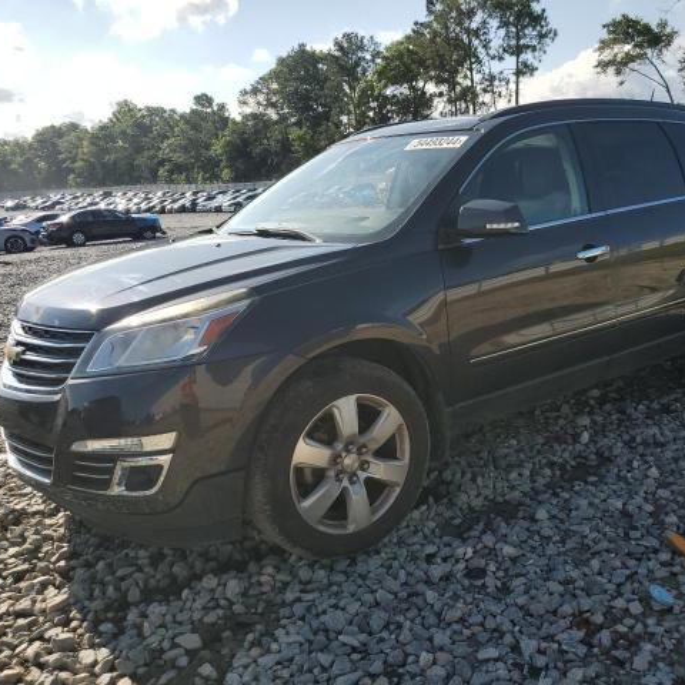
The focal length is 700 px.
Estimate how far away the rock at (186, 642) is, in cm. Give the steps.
Endpoints: (176, 644), (202, 639)
Real span ≈ 9.6 cm
Span in the image = √((202 − 176)² + (644 − 639)²) = 26 px
Distance from the camera = focal length × real span ÷ span in the image = 700 × 9.6 ÷ 26 = 258.5 cm
